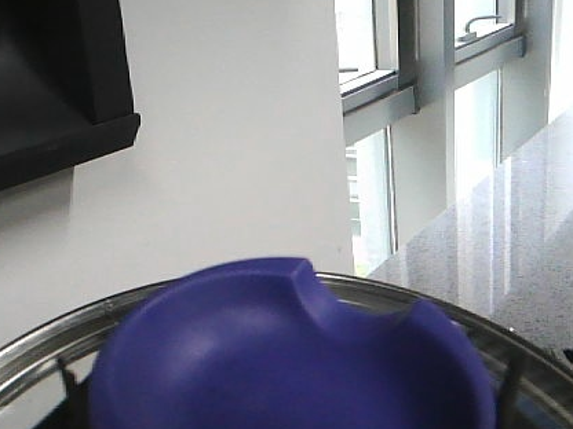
estimated depth of the surface at (170, 80): 57.0cm
the surface at (225, 336) depth estimate: 11.6cm
camera depth of the surface at (321, 391): 11.0cm
the surface at (91, 136) distance to camera: 43.9cm
